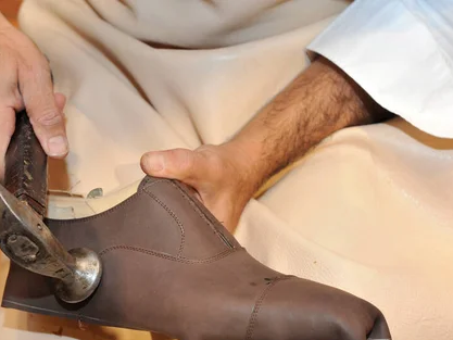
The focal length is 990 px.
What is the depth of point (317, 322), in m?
0.68
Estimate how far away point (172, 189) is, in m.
0.76
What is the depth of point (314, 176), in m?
0.82
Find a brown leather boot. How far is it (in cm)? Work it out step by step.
Location: (198, 285)
Edges: (12, 265), (390, 337)
Size in pixels = √((390 - 12)² + (337 - 265)²) = 385 px
True size ≈ 28.5 cm
Distance from the camera = focal length × true size / size in pixels = 990 × 28.5 / 385 = 73.3 cm
